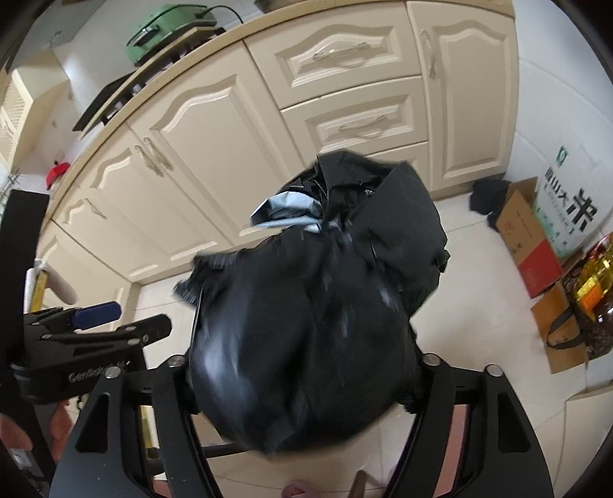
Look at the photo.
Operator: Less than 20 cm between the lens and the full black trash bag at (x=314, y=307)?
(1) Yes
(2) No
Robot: (1) Yes
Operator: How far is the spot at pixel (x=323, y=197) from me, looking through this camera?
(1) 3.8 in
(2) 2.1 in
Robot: (1) 3.8 in
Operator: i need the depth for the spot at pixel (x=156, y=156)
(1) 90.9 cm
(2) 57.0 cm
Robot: (2) 57.0 cm
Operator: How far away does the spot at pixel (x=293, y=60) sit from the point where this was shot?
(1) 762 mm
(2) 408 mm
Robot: (2) 408 mm
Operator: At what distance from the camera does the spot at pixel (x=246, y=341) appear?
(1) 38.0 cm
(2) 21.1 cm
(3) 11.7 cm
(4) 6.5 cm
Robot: (4) 6.5 cm
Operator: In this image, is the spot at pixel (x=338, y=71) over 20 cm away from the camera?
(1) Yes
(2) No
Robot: (1) Yes
